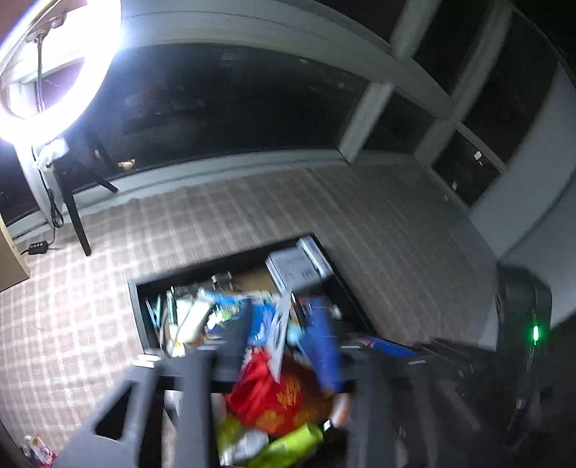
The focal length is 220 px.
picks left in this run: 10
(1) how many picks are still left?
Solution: There are 10 picks left in this run.
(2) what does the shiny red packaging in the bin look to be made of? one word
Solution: Plastic
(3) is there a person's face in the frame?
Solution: No, there's no face in view.
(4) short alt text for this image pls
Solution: Gripper over a bin of mixed items
(5) Compute the norm of the vector from the red bag near 277,396 to point 325,198. Use a full sentence.
Solution: Measured point to point, the red bag near 277,396 and point 325,198 are 44.9 centimetres apart.
(6) So how far away from us is the spot near 292,266 in this picture? Tell me briefly.
Solution: The scene depth at the spot near 292,266 is 32.4 centimetres.
(7) Would you say the black open container near 134,299 lies more than 40 centimetres from where the camera is? Answer yes or no.
Solution: No
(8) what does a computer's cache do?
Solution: It keeps frequently used data close at hand so it can be read faster.
